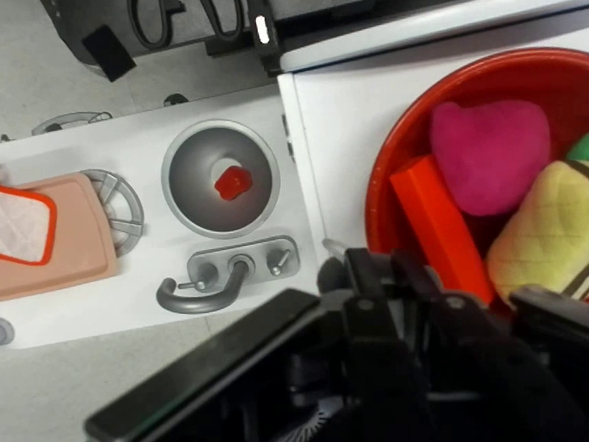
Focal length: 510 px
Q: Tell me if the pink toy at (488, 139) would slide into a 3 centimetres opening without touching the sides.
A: No.
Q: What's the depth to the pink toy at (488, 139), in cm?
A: 25.5 centimetres.
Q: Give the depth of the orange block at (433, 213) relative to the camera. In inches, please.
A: 10.3 inches.
